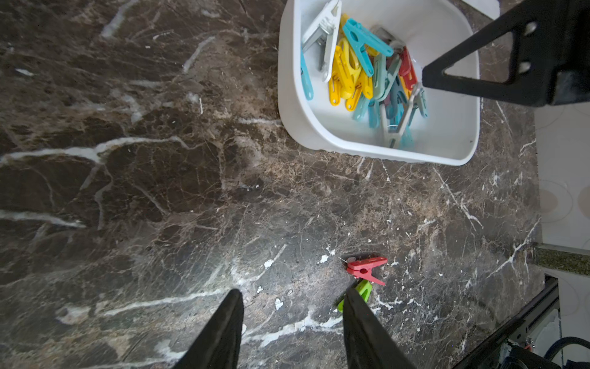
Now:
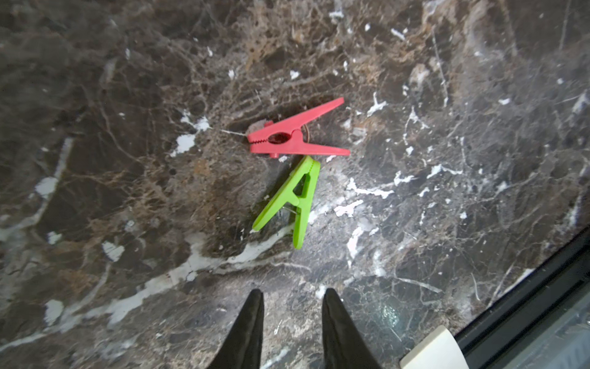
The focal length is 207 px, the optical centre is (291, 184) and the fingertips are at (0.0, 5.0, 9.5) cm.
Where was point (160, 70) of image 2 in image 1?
[326, 225]
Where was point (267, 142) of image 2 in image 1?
[359, 271]
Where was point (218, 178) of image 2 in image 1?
[330, 279]
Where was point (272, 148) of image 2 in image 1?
[359, 274]
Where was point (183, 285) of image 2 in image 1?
[298, 333]
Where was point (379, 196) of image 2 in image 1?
[387, 307]
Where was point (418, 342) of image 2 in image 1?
out of view
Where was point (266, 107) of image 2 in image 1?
[356, 251]
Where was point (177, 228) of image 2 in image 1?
[306, 299]
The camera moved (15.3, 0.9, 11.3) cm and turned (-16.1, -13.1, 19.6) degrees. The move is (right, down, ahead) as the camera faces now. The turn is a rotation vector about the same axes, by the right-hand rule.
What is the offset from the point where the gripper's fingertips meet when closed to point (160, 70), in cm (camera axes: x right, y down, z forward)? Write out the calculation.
In image 1: (326, 225)
Lens distortion: small
With the camera's turn undone = (326, 225) rotated by (16.1, 13.1, -19.6) degrees = (379, 144)
Parallax in x = 379 - 160 = 219 px
Pixels from centre = 379 - 291 = 88 px
Depth = (focal length · move right - pixels from centre · move ahead) / parallax = (207 · 15.3 - 88 · 11.3) / 219 = (3167.1 - 994.4) / 219 = 2172.7 / 219 = 9.9 cm
Right of the camera ≈ -6.3 cm
Down from the camera ≈ -5.2 cm
From the fingertips = (right, down, depth) - fingertips = (-6.3, -5.2, 9.9) - (0.0, 5.0, 9.5) = (-6.3, -10.2, 0.4) cm
Between the fingers? no
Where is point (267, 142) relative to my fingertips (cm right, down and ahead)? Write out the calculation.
In image 1: (359, 271)
Lens distortion: small
With the camera's turn undone = (359, 271) rotated by (16.1, 13.1, -19.6) degrees = (428, 178)
Parallax in x = 428 - 267 = 161 px
Pixels from centre = 428 - 291 = 137 px
Depth = (focal length · move right - pixels from centre · move ahead) / parallax = (207 · 15.3 - 137 · 11.3) / 161 = (3167.1 - 1548.1) / 161 = 1619 / 161 = 10.1 cm
Right of the camera ≈ -1.2 cm
Down from the camera ≈ -1.9 cm
From the fingertips = (right, down, depth) - fingertips = (-1.2, -1.9, 10.1) - (0.0, 5.0, 9.5) = (-1.2, -6.9, 0.6) cm
Between the fingers? no
